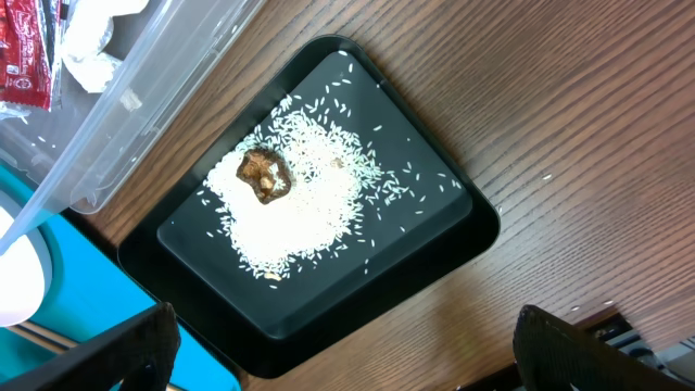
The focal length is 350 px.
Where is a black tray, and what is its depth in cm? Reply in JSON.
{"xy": [220, 300], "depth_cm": 34.9}
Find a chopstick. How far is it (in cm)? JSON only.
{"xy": [37, 335], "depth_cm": 40.4}
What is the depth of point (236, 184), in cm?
29.9
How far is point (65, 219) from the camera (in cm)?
32.5
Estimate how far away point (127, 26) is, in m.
0.253
